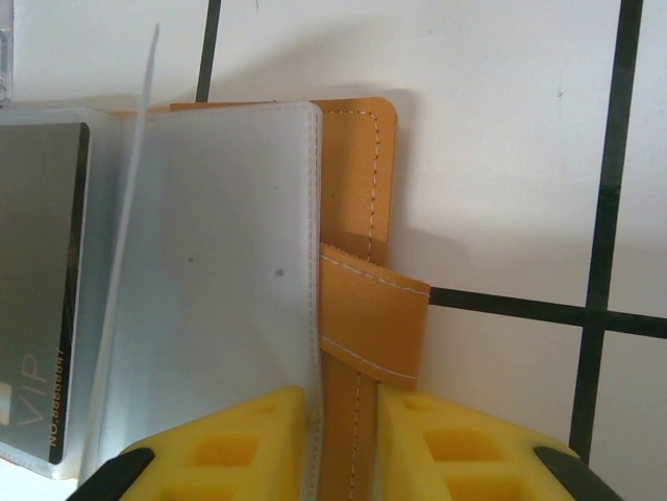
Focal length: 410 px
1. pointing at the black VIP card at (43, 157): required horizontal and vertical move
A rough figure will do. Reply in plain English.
Correction is 8 cm left and 5 cm up.
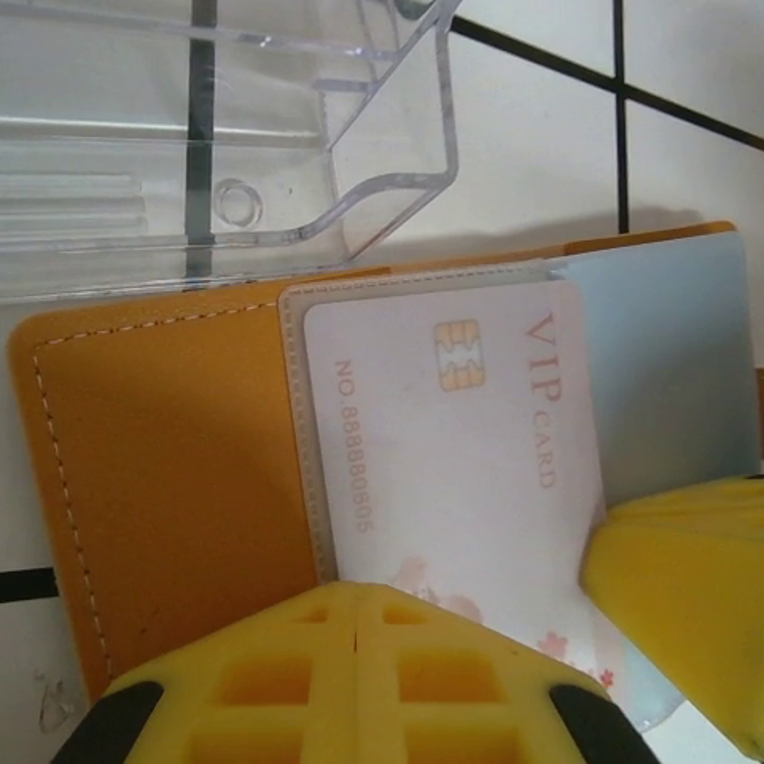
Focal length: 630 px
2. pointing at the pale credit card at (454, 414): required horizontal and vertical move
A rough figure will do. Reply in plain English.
Correction is 2 cm right and 2 cm up.
